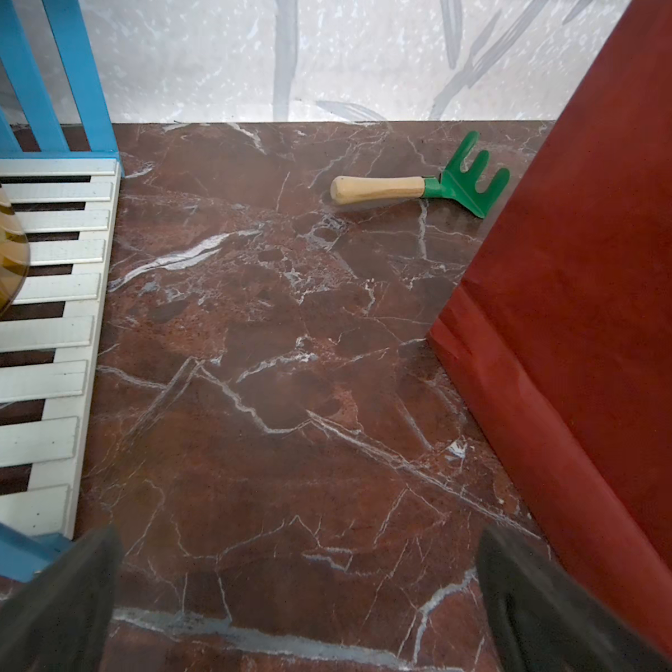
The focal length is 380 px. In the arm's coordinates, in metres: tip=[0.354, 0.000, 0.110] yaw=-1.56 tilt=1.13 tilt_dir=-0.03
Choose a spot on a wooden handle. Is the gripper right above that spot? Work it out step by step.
Wooden handle: pixel (350, 190)
Where the gripper would land: (277, 593)
Gap right in the image ≈ 0.051 m
Gap up in the image ≈ 0.268 m
Image right, in the arm's axes = (cos(yaw), sin(yaw)) = (cos(-1.56), sin(-1.56)) = (0.011, -1.000)
Image up, in the arm's axes = (-sin(yaw), cos(yaw)) = (1.000, 0.011)
Move = gap right × image right + gap up × image up = 0.051 × (0.011, -1.000) + 0.268 × (1.000, 0.011) = (0.269, -0.048) m
New position = tip + move = (0.354, 0.000) + (0.269, -0.048) = (0.623, -0.048) m
Length of the move = √(0.269² + (-0.048)²) = 0.273 m
Lined up (within 0.02 m)? 0.273 ≥ 0.02, so no
